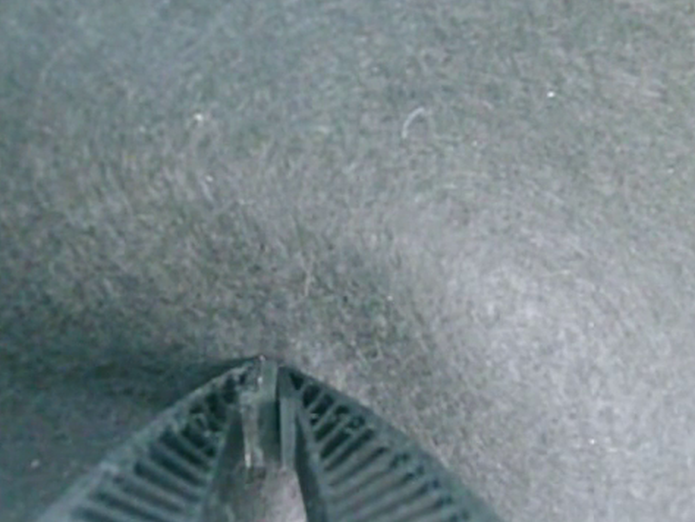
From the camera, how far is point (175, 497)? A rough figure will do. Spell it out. Nine centimetres
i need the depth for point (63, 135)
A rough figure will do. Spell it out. Twelve centimetres
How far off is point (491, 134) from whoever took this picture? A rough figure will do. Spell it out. Fourteen centimetres
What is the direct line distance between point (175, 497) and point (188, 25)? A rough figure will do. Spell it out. Eight centimetres
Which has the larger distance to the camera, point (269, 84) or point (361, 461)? Point (269, 84)
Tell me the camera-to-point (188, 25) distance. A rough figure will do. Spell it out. Twelve centimetres
